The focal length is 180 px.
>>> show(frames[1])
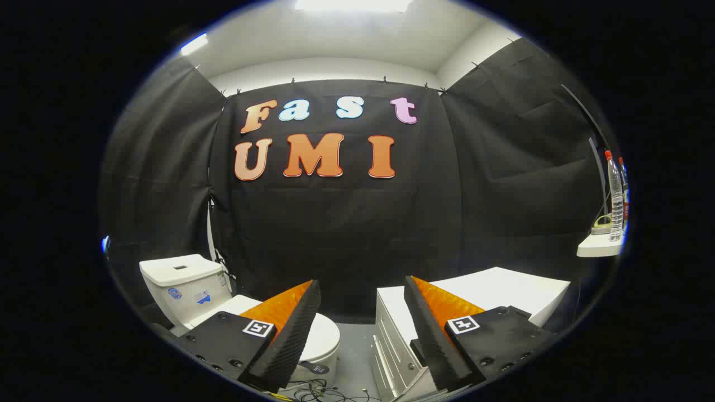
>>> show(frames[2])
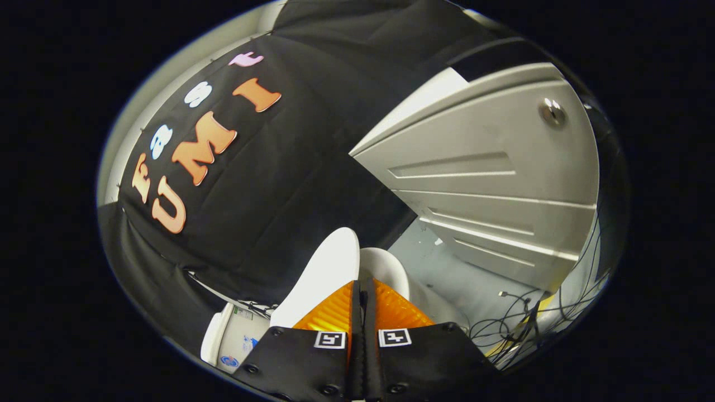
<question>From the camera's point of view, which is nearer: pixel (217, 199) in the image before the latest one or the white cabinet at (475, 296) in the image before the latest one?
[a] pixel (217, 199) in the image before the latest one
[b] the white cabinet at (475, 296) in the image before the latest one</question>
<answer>[b]</answer>
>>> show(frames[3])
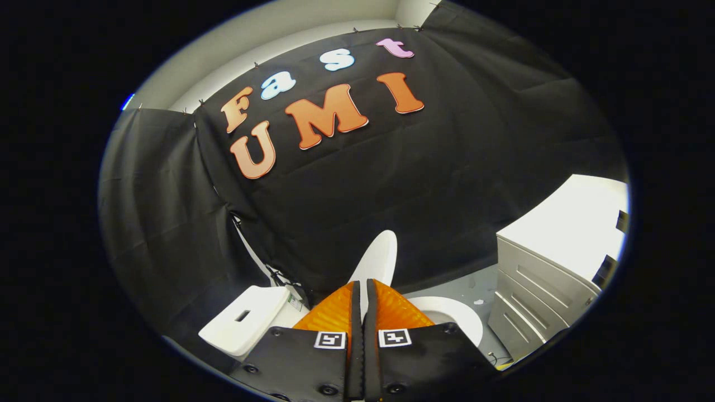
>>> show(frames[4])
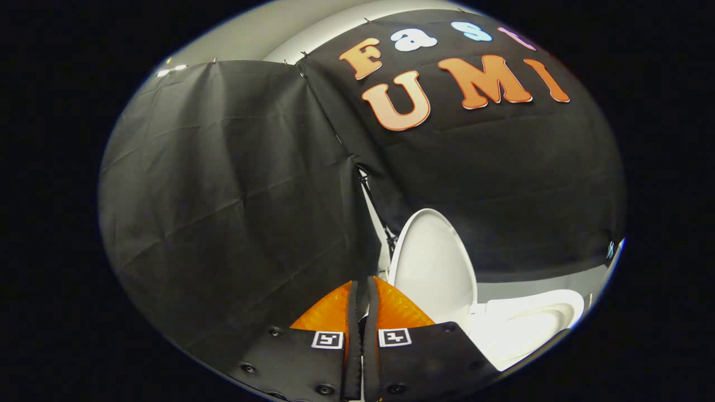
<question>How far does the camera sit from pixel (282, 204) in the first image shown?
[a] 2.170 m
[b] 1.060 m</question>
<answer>[b]</answer>
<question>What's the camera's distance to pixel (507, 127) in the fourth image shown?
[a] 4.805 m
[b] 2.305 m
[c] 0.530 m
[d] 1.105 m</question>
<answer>[c]</answer>
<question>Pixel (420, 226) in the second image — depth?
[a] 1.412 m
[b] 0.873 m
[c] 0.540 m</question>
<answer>[b]</answer>
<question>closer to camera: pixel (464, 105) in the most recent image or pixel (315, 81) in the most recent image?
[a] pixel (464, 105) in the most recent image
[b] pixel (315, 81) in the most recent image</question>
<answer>[a]</answer>
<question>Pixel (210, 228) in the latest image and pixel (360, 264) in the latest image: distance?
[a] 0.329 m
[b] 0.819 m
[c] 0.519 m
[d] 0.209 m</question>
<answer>[b]</answer>
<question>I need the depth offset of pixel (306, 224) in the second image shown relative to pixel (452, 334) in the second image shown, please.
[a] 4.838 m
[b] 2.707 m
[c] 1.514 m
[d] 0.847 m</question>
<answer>[d]</answer>
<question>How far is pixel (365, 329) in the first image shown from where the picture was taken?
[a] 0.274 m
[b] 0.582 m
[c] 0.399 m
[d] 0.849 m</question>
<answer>[d]</answer>
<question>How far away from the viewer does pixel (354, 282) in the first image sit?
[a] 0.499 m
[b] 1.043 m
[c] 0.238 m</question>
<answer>[b]</answer>
